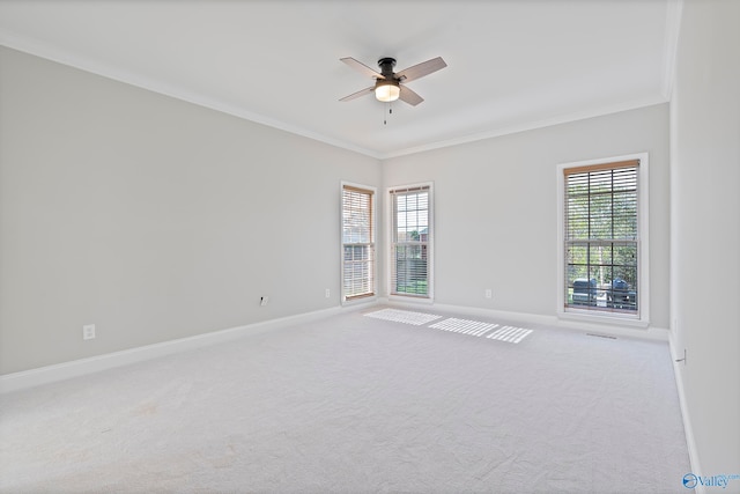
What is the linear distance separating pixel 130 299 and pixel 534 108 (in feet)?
16.1

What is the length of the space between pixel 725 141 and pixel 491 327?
3.71m

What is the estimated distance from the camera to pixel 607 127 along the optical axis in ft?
14.1

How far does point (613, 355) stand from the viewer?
137 inches

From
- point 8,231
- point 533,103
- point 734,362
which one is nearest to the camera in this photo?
point 734,362

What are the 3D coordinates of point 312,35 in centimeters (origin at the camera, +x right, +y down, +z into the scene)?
(-44, -164, 276)

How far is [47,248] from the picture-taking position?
2955 mm

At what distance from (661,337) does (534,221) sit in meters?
1.90

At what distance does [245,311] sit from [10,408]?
217 cm

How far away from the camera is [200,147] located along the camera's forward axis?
13.0ft

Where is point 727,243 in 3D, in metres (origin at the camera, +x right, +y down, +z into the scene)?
(1.17, -0.01, 1.17)

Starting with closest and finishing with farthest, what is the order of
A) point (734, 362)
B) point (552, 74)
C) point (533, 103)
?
point (734, 362), point (552, 74), point (533, 103)

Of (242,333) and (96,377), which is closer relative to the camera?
(96,377)

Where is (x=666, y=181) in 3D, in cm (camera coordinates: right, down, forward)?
(326, -72, 391)

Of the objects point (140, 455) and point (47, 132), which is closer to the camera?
point (140, 455)

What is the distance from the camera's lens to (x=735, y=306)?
1064mm

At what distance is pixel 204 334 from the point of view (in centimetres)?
398

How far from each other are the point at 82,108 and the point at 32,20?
0.70 metres

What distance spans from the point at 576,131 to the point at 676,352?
278 cm

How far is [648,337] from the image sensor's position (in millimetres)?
4043

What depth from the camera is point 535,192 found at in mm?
4828

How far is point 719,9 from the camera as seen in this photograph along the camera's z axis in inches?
48.9

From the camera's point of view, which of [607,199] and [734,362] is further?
[607,199]
